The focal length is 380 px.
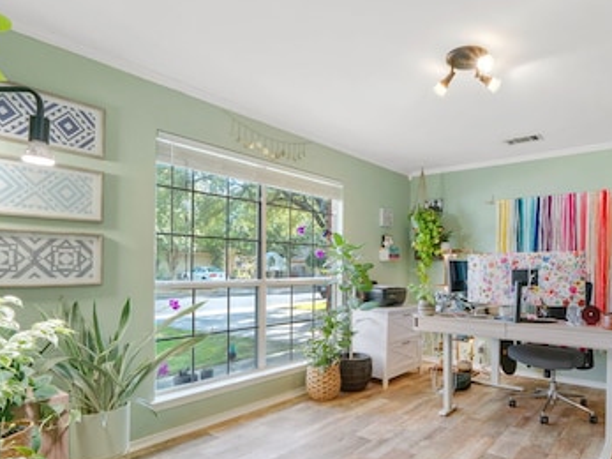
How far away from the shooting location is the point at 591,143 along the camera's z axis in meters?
3.34

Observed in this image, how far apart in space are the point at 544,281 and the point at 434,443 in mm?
1349

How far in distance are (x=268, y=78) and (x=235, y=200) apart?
3.52ft

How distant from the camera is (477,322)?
2638 mm

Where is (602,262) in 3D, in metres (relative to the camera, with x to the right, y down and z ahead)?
(2.96, 0.31, 3.17)

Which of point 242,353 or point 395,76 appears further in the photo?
point 242,353

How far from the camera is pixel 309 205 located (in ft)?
13.4

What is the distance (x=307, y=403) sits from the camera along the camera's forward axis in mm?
3377

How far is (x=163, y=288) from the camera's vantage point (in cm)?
309

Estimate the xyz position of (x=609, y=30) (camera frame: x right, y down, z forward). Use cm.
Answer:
(162, -107, 178)

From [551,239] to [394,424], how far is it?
8.29 feet

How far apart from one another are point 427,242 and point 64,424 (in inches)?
144

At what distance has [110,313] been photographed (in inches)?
110

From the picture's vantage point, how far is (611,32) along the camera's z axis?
179cm

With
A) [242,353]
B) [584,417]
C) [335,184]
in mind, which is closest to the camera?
[584,417]

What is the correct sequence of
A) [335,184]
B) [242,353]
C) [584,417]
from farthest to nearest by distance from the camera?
1. [335,184]
2. [242,353]
3. [584,417]

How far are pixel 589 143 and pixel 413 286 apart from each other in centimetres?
237

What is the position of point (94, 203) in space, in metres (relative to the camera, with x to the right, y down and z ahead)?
(-1.18, -0.12, 2.78)

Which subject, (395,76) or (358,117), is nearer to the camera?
(395,76)

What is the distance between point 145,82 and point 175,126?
30 cm

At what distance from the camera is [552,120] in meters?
2.97

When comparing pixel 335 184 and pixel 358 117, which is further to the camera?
pixel 335 184

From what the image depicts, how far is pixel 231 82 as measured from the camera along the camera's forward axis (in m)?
3.02
